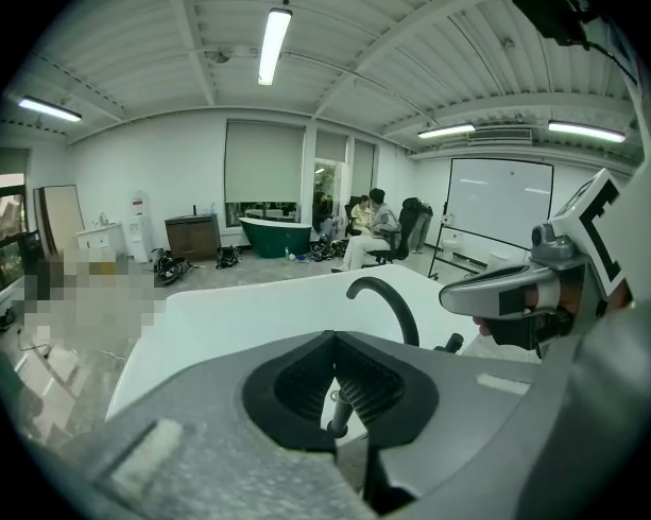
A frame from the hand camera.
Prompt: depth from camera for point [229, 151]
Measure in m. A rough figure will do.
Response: About 2.27 meters

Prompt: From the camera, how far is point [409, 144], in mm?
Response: About 3238 millimeters

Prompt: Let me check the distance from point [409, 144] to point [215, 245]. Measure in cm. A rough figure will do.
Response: About 482 centimeters

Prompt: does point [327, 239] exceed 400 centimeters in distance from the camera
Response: No

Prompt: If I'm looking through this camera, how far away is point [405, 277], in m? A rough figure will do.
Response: About 1.03 meters

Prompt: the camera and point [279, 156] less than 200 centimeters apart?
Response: No

